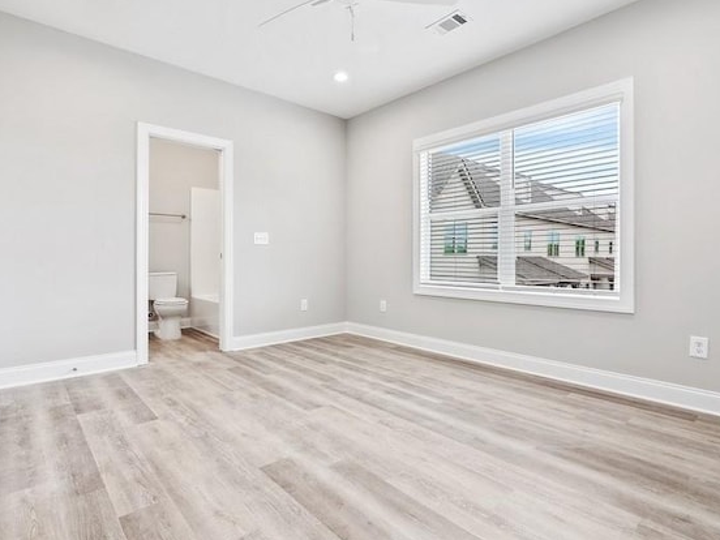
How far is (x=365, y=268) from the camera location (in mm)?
4899

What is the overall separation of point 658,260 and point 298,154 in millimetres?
3513

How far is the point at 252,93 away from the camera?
4245 mm

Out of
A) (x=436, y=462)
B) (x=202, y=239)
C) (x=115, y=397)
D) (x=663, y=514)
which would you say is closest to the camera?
(x=663, y=514)

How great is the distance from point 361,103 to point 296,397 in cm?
332

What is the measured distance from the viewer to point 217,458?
6.27ft

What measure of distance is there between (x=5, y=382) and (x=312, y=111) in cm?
383

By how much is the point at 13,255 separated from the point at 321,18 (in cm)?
282

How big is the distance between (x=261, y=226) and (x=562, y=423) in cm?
327

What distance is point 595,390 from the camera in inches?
117

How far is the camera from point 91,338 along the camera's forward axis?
326cm

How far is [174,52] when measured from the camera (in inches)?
136

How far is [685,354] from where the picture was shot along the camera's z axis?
2.65m

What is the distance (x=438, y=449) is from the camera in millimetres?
2044

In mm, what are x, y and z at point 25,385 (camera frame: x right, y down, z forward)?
(-2449, 844, 2924)

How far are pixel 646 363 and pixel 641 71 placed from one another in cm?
196

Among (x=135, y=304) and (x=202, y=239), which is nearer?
(x=135, y=304)

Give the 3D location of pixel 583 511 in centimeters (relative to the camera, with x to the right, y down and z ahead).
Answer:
(83, 90, 155)

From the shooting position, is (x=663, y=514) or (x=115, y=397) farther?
(x=115, y=397)

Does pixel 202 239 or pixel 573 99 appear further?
pixel 202 239

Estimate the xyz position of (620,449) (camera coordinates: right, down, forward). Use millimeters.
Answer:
(1287, 888, 2067)

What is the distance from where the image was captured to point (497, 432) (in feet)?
7.40

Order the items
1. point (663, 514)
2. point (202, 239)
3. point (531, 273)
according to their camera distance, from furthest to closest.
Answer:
point (202, 239) → point (531, 273) → point (663, 514)
